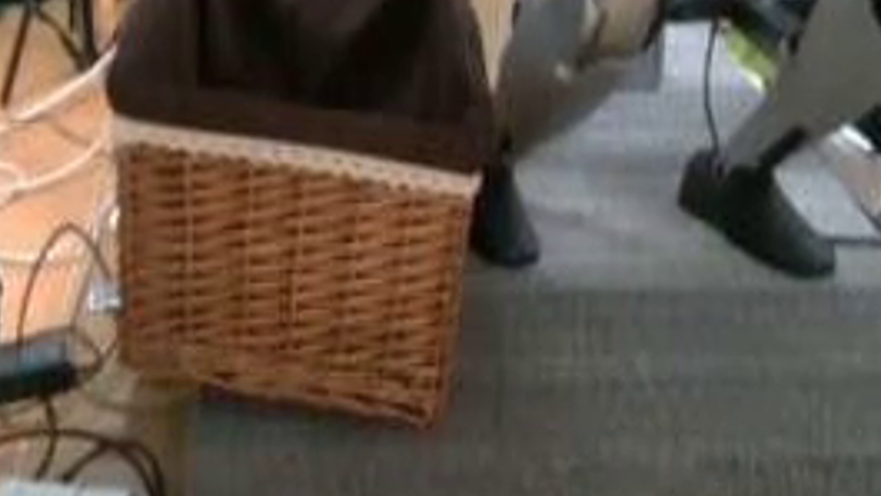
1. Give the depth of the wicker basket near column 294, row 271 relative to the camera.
905 mm
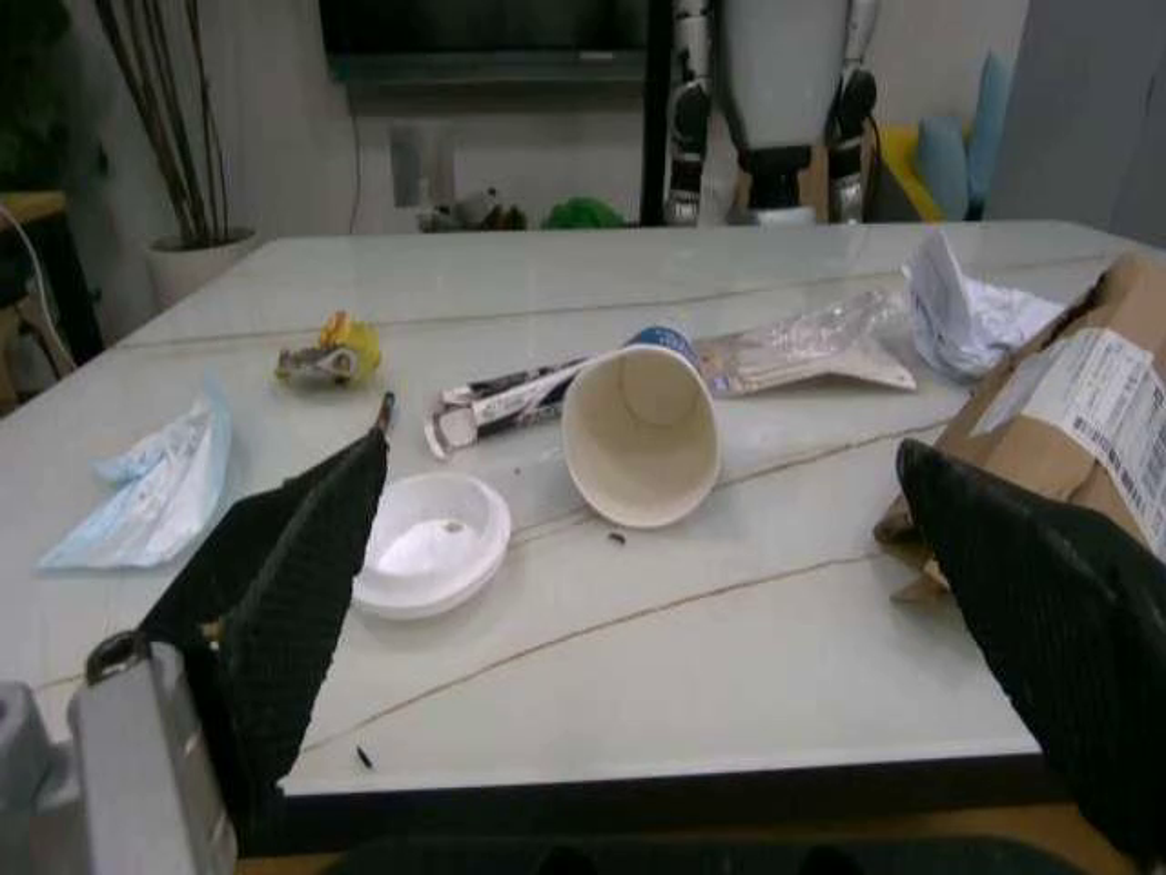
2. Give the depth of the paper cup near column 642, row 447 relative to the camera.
353 mm
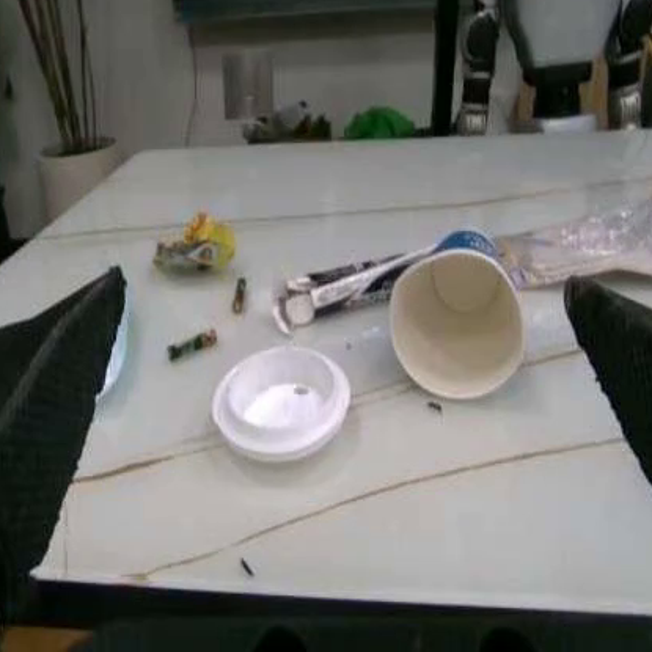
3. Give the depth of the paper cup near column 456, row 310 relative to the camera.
364 mm
